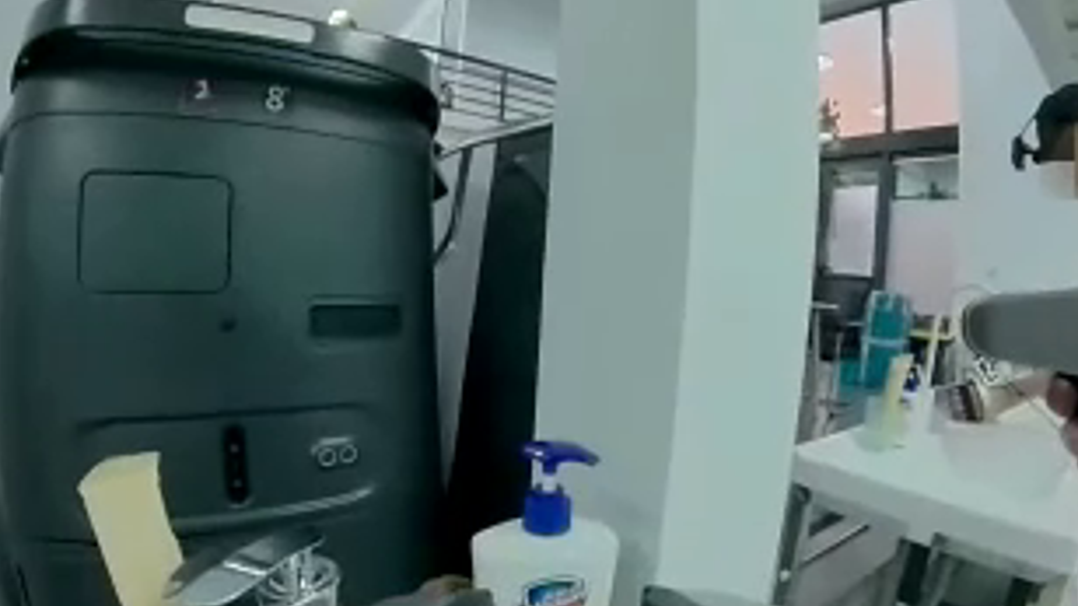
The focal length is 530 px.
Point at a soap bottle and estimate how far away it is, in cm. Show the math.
Position in the image: (547, 569)
Edge pixels: (486, 588), (614, 565)
Span in the image = √((614 − 486)² + (588 − 565)²) = 130 px
Real span ≈ 7.8 cm
Distance = focal length × real span / span in the image = 530 × 7.8 / 130 = 31.8 cm
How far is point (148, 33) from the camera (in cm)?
39.0
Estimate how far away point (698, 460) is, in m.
0.473
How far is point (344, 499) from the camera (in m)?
0.601
